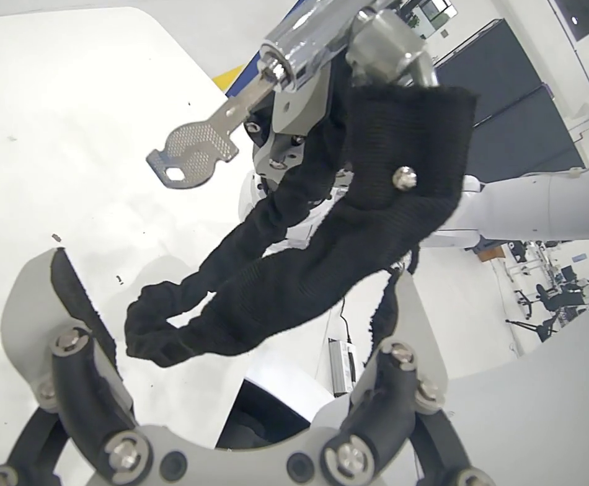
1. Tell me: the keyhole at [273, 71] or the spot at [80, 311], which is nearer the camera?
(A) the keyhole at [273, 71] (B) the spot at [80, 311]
(B)
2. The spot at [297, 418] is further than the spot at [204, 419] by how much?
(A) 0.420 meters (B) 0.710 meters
(A)
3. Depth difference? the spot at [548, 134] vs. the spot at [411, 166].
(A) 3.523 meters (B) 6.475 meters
(A)
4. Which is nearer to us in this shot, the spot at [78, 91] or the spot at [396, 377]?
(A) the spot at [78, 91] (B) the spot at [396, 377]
(B)
